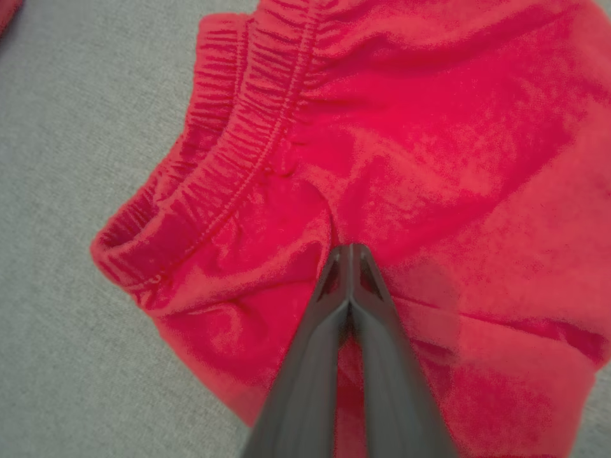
the spot at pixel column 364, row 215 depth estimate: 0.107 m
the spot at pixel column 39, row 167 camera range: 0.175 m
the spot at pixel column 42, row 289 to the spot at pixel column 39, row 167 straight line: 0.064 m
the spot at pixel column 141, row 321 distance from lens: 0.146 m
the spot at pixel column 609, row 380 range from camera: 0.098 m
depth to the spot at pixel column 42, row 289: 0.164 m
camera-to-spot at pixel column 123, row 34 distance: 0.178 m
